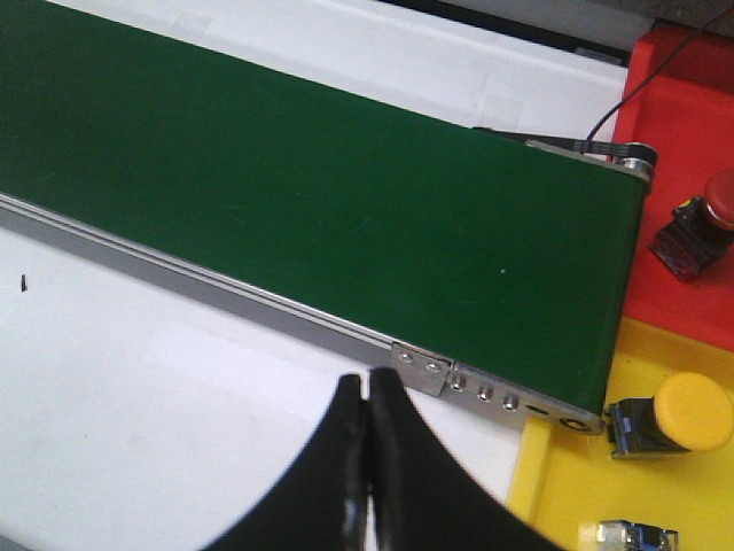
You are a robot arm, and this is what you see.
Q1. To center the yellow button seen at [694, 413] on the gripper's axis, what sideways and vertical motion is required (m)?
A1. Right 0.156 meters and down 0.091 meters

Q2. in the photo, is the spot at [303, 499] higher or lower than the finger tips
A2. Lower

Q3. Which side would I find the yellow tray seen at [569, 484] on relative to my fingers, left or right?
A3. Right

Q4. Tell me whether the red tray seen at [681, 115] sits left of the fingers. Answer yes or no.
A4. No

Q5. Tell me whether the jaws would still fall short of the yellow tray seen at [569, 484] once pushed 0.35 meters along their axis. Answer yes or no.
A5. No

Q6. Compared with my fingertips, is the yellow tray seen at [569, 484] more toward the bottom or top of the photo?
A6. Bottom

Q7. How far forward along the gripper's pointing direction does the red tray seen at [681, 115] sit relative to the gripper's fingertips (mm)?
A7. 355 millimeters

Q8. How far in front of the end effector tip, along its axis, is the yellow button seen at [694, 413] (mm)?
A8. 127 millimeters

